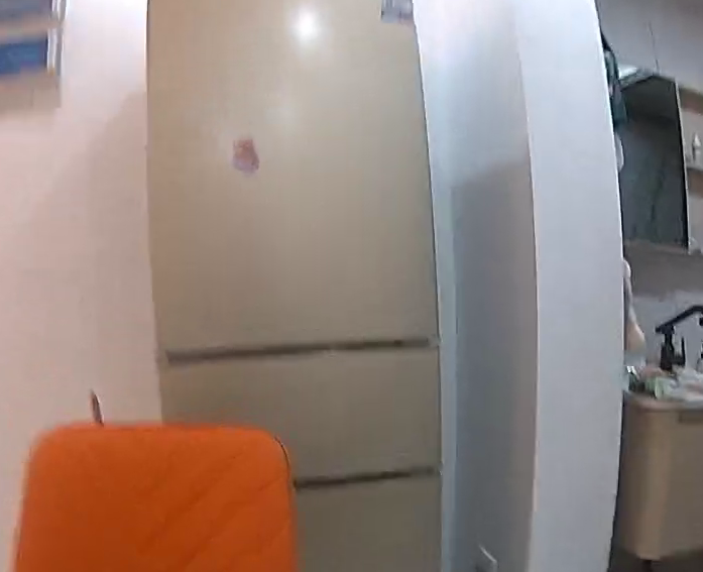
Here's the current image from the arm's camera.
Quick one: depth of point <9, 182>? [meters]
Looks like 1.47 m.
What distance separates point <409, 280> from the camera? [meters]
1.15 m, roughly.
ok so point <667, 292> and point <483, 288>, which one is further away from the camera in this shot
Point <667, 292> is farther.
